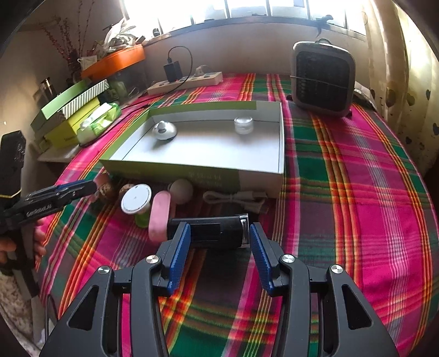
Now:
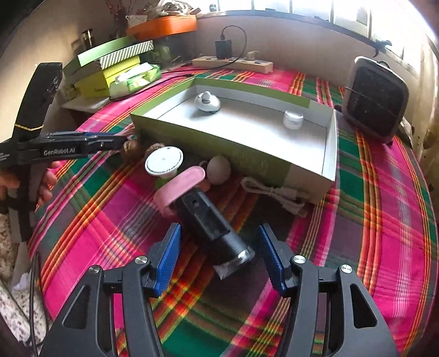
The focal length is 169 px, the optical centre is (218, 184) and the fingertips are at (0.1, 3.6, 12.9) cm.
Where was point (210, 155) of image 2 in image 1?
[173, 180]
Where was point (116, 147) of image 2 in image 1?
[88, 193]
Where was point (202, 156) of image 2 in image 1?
[167, 183]
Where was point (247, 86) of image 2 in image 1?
[197, 105]
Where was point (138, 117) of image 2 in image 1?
[105, 162]
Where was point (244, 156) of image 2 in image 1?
[198, 175]
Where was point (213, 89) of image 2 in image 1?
[167, 117]
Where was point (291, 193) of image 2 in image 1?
[248, 195]
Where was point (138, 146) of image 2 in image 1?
[112, 188]
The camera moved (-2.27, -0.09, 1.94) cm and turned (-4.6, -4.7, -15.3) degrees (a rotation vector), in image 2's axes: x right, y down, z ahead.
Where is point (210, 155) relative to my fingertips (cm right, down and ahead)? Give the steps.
Match in image 1: (173, 180)
Lens distortion: too large to triangulate
Depth by eye ≈ 16.6 cm
Right of the camera = (x - centre x) × depth / focal length = (210 - 218) × 16.6 / 169 = -0.8 cm
Down from the camera = (y - centre y) × depth / focal length = (155 - 184) × 16.6 / 169 = -2.8 cm
From the fingertips = (right, down, depth) - fingertips = (-0.8, -2.8, 16.6) - (0.1, 3.6, 12.9) = (-0.9, -6.4, 3.7) cm
Between the fingers? no
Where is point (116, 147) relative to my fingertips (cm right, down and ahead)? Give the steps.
Match in image 1: (88, 193)
Lens distortion: too large to triangulate
Depth by eye ≈ 17.8 cm
Right of the camera ≈ -12.6 cm
Down from the camera ≈ -4.5 cm
From the fingertips = (right, down, depth) - fingertips = (-12.6, -4.5, 17.8) - (0.1, 3.6, 12.9) = (-12.7, -8.1, 4.9) cm
Between the fingers? no
